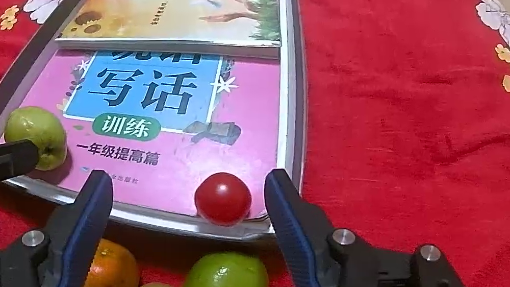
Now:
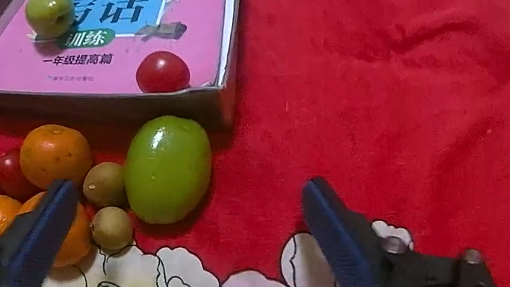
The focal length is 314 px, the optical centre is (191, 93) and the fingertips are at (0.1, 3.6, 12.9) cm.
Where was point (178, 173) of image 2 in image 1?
out of view
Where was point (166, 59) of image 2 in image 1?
[227, 184]
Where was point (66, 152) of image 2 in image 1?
[118, 279]
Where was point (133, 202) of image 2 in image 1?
out of view
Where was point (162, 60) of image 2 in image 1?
[223, 184]
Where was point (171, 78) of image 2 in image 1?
[233, 208]
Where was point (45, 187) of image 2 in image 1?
out of view
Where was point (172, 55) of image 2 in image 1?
[234, 179]
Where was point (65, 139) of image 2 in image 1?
[116, 263]
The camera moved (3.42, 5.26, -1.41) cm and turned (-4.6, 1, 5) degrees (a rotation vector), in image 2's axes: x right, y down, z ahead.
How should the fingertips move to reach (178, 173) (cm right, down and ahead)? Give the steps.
Same point in image 1: out of view, so can't triangulate
Depth by eye ≈ 13.9 cm
Right of the camera = (x − centre x) × depth / focal length = (178 − 191) × 13.9 / 314 = -0.6 cm
Down from the camera = (y − centre y) × depth / focal length = (173 − 93) × 13.9 / 314 = 3.5 cm
From the fingertips = (right, down, depth) − fingertips = (-0.6, 3.5, 13.9) − (0.1, 3.6, 12.9) = (-0.7, -0.1, 1.0) cm
Would closing now pinch that exact spot? maybe
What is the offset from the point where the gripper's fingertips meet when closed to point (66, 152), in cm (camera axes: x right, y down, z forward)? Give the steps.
Same point in image 1: (118, 279)
Lens distortion: too large to triangulate
Depth by eye ≈ 15.4 cm
Right of the camera ≈ -6.6 cm
Down from the camera ≈ 3.1 cm
From the fingertips = (right, down, depth) − fingertips = (-6.6, 3.1, 15.4) − (0.1, 3.6, 12.9) = (-6.7, -0.5, 2.5) cm
Would closing now pinch that exact spot? no
